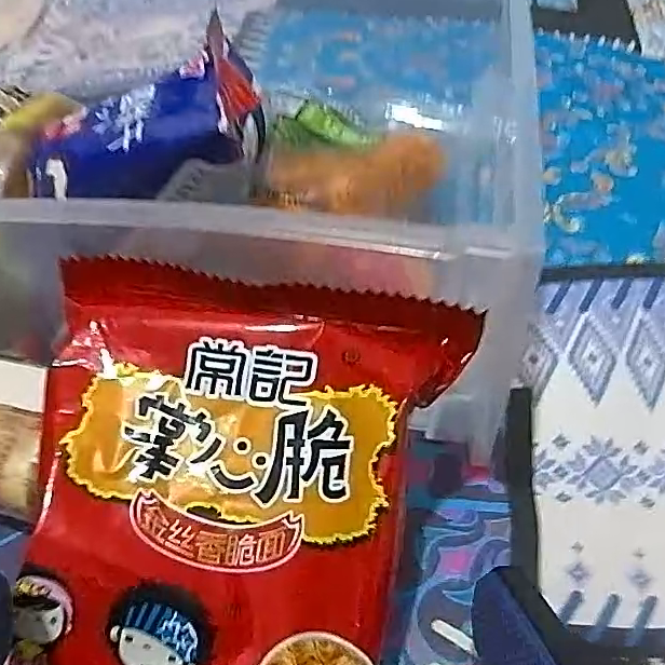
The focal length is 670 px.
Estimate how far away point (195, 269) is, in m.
0.134
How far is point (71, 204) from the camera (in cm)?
13.4
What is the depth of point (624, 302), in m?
0.176
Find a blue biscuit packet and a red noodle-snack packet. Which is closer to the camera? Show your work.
Blue biscuit packet: pixel (189, 134), depth ~ 14.3 cm
Red noodle-snack packet: pixel (201, 596), depth ~ 11.8 cm
Compare the depths: 11.8 < 14.3
Closer to the camera: red noodle-snack packet
